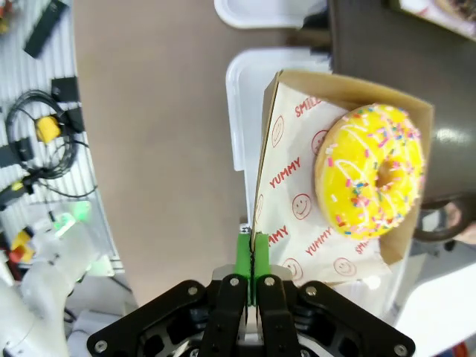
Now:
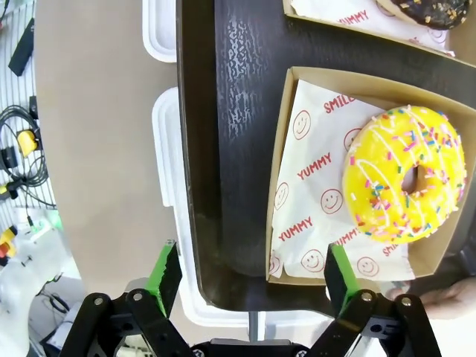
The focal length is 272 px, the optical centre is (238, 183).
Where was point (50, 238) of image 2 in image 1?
[77, 232]
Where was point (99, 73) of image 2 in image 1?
[158, 39]
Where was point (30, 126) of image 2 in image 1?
[51, 111]
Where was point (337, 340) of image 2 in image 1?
on the gripper
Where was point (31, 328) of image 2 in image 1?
hidden
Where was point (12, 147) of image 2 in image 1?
[27, 138]
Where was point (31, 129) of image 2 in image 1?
[54, 114]
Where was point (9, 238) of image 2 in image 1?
[24, 240]
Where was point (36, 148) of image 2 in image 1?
[60, 134]
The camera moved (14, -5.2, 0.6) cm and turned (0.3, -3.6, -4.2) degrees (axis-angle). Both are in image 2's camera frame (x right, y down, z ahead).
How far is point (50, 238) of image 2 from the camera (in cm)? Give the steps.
Same point in image 1: (77, 232)
Lens distortion: too large to triangulate
Estimated depth ~ 61.0 cm
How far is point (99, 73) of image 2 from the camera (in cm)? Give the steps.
Same point in image 1: (158, 39)
Lens distortion: too large to triangulate
Estimated depth ~ 37.1 cm
